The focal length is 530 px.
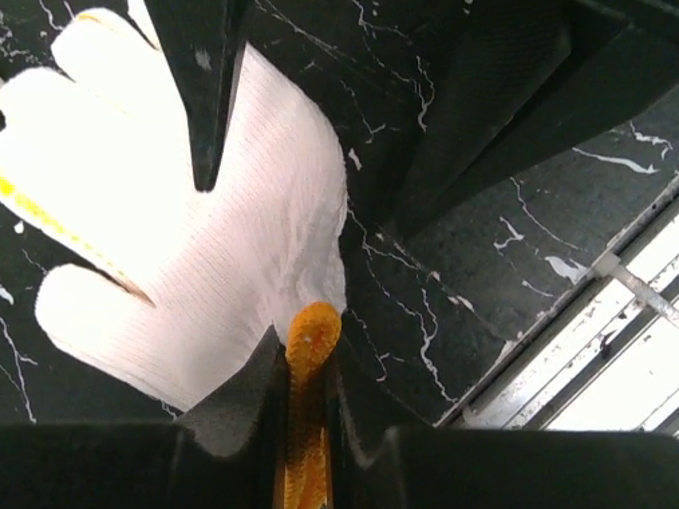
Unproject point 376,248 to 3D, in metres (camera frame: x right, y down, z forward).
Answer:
(0.014, -0.002, 0.202)

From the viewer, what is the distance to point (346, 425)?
0.264ft

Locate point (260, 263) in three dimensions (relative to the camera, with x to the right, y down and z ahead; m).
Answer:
(-0.030, 0.003, 0.197)

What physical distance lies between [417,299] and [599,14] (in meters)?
0.118

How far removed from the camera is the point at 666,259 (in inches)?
7.12

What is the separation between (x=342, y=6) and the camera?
21.2 cm

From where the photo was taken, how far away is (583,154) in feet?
0.619

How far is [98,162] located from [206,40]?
12.8 centimetres

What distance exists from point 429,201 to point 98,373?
170mm

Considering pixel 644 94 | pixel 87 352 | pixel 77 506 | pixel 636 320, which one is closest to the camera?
pixel 77 506

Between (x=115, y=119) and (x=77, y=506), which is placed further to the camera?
(x=115, y=119)

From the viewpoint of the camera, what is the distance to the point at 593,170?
7.38 inches

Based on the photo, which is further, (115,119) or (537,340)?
(115,119)

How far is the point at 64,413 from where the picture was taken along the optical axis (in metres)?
0.228

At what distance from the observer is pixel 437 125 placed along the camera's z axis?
14.4 centimetres

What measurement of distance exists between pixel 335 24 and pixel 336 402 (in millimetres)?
168

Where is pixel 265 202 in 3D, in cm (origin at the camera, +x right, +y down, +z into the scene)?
(-2.7, -1.9, 19.1)

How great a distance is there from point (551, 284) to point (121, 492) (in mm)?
180

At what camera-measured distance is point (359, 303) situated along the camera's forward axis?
0.202m

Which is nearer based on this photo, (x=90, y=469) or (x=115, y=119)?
(x=90, y=469)

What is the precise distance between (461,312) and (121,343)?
13.2 centimetres

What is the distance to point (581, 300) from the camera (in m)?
0.186

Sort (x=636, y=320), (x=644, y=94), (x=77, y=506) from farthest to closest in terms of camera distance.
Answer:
(x=636, y=320), (x=644, y=94), (x=77, y=506)
